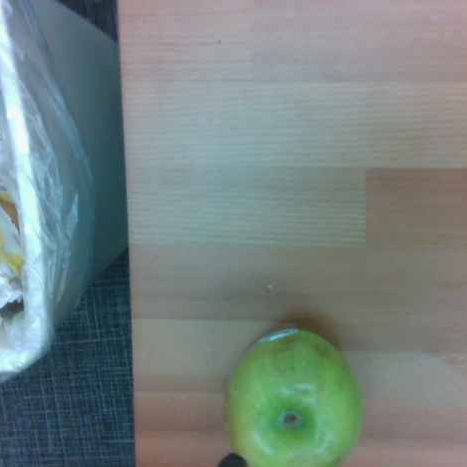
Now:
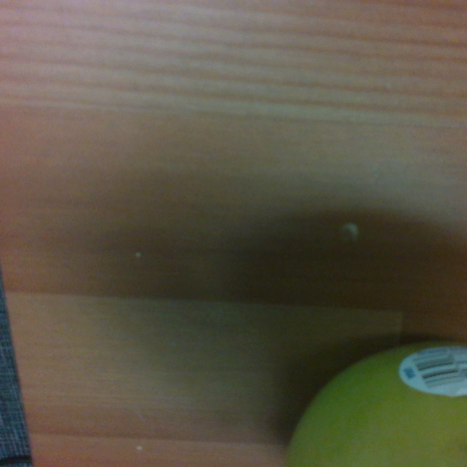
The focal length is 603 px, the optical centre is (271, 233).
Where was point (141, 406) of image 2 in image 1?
[184, 374]
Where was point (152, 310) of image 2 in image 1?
[190, 327]
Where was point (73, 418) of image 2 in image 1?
[156, 381]
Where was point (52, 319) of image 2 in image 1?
[151, 332]
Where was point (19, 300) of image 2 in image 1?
[139, 324]
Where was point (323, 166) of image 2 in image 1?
[252, 266]
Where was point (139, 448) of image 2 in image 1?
[183, 396]
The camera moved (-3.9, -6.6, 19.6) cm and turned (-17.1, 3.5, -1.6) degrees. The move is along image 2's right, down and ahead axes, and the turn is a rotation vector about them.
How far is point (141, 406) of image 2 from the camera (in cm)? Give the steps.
In image 1: (184, 374)
Lens distortion: small
With the camera's turn undone = (184, 374) rotated by (17.1, -3.5, 1.6) degrees = (147, 189)
Shift in y = 189 - 406 = -217 px
Pixels from centre = 189 - 233 = -44 px
Depth = (focal length · move down - pixels from centre · move ahead) / shift = (603 · (-6.6) - (-44) · 19.6) / (-217) = (-3979.8 - (-862.4)) / (-217) = -3117.4 / (-217) = 14.4 cm
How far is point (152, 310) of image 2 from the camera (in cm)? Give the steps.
In image 1: (190, 327)
Lens distortion: small
With the camera's turn undone = (190, 327) rotated by (17.1, -3.5, 1.6) degrees = (152, 143)
Shift in y = 143 - 310 = -167 px
Pixels from centre = 143 - 233 = -90 px
Depth = (focal length · move down - pixels from centre · move ahead) / shift = (603 · (-6.6) - (-90) · 19.6) / (-167) = (-3979.8 - (-1764)) / (-167) = -2215.8 / (-167) = 13.3 cm
